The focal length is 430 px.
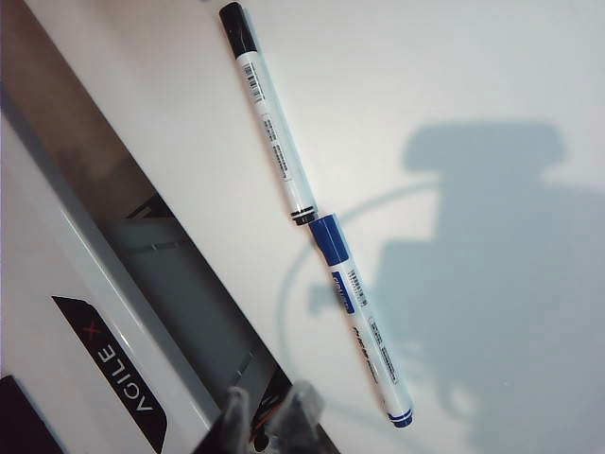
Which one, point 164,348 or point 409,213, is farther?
point 164,348

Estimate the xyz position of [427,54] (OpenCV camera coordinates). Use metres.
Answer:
(0.071, -0.102, 0.257)

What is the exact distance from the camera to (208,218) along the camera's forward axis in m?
0.300

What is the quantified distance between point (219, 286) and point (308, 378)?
9.3 centimetres

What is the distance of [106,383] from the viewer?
0.347 m

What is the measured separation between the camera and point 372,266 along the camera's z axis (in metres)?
0.280

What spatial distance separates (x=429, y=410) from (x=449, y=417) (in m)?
0.013

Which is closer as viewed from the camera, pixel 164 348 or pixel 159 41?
pixel 159 41

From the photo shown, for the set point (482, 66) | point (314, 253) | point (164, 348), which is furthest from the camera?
point (164, 348)

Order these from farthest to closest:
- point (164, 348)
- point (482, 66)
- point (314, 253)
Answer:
point (164, 348), point (314, 253), point (482, 66)

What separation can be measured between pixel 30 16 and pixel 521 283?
0.397 meters

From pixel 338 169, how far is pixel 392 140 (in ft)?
0.125

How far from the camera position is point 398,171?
269mm

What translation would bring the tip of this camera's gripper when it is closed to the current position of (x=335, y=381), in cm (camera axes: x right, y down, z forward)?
(2.8, 7.0, 20.1)

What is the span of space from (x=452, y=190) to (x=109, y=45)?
0.251m

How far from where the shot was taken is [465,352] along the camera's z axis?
0.275 meters

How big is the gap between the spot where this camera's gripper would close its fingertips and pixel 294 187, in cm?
18.5

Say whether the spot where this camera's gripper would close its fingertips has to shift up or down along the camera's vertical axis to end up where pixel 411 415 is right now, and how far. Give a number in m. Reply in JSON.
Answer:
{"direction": "down", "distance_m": 0.089}

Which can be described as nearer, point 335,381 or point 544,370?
point 544,370

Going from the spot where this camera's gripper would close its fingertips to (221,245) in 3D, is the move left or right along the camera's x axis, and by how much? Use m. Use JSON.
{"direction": "left", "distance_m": 0.051}

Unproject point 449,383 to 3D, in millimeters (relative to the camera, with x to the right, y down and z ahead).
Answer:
(92, 102, 280)

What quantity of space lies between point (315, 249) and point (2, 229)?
0.259 m

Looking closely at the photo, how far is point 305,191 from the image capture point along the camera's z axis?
0.897 ft

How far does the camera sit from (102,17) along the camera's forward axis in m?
0.299

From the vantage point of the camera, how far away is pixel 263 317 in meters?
0.302

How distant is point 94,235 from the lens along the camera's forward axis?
1.128 feet

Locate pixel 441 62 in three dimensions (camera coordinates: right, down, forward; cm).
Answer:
(7.9, -9.6, 25.5)
